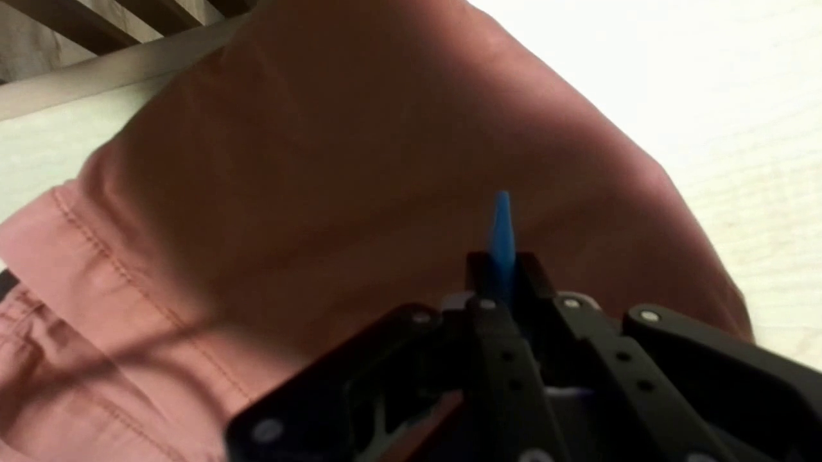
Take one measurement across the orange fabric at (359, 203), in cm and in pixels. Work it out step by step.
Physical span ~ 25.7 cm
Endpoints: (22, 281), (631, 142)
Apparent span = sqrt((631 - 22)**2 + (281 - 142)**2) = 625 px
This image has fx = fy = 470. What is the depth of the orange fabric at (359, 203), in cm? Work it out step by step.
Depth = focal length * physical span / apparent span = 470 * 25.7 / 625 = 19.3 cm
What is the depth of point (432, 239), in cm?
20.5
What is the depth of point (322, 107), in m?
0.20
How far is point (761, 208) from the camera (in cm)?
22.9
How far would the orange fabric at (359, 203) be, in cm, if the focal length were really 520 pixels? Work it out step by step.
Depth = focal length * physical span / apparent span = 520 * 25.7 / 625 = 21.4 cm
